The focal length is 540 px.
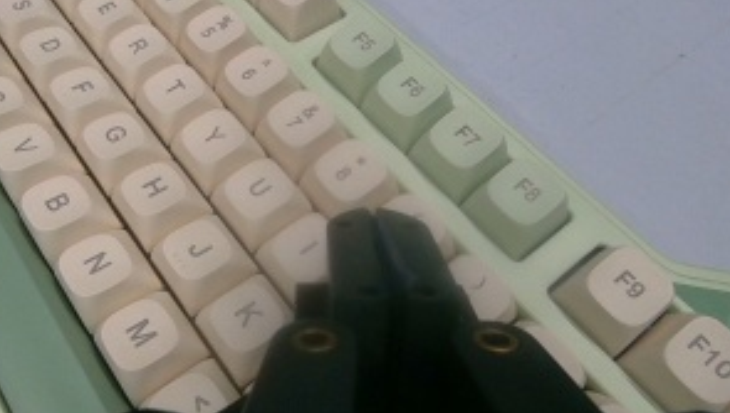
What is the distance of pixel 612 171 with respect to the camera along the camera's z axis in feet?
0.589

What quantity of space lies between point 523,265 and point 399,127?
0.044 meters

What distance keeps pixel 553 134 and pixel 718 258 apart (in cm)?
6.1

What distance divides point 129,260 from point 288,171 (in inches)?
1.60

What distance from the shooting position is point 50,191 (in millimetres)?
115

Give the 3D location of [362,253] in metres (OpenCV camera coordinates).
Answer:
(-0.001, 0.008, 0.086)

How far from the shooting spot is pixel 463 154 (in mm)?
126

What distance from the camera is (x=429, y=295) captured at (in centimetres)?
7.7

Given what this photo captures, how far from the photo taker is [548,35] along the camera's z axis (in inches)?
8.41

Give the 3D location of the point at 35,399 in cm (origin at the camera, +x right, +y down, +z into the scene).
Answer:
(-6.2, 3.7, 9.5)

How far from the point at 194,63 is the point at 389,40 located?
52mm

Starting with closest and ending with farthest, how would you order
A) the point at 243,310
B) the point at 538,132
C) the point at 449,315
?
the point at 449,315
the point at 243,310
the point at 538,132

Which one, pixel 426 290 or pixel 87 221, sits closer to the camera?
pixel 426 290

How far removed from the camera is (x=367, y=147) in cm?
12.5

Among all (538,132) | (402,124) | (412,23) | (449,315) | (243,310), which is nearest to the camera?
(449,315)

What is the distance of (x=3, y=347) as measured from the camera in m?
0.099

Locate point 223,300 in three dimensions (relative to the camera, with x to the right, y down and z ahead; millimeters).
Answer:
(-29, 19, 106)

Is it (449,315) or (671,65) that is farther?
(671,65)

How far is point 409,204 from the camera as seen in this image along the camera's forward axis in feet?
0.389

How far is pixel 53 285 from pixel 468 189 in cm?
9.4

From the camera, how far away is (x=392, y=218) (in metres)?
0.094

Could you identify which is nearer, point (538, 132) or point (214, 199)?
point (214, 199)

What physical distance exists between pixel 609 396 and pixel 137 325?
9.3cm
